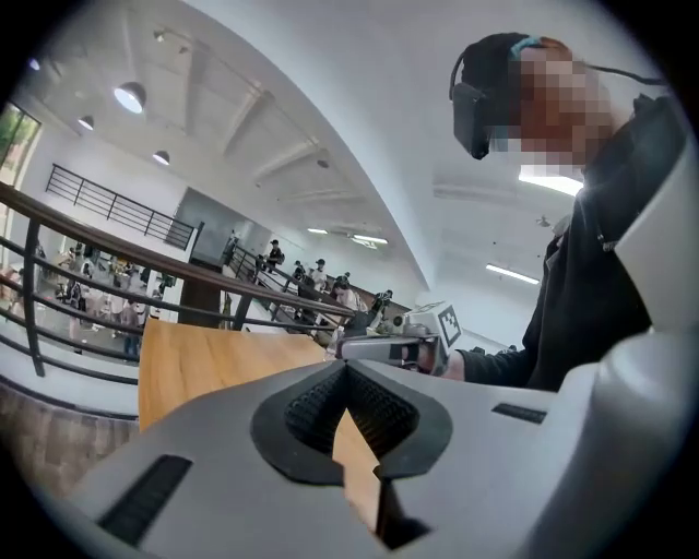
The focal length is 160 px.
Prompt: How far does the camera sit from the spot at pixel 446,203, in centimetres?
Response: 225 centimetres

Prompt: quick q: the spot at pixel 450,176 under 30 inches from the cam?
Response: No

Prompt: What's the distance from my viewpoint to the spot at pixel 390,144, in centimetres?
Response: 110 centimetres

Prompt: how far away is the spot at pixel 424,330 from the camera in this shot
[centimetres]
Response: 22 centimetres

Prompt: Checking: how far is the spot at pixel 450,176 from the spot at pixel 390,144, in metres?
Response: 1.24 metres

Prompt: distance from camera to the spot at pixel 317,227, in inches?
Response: 198 inches

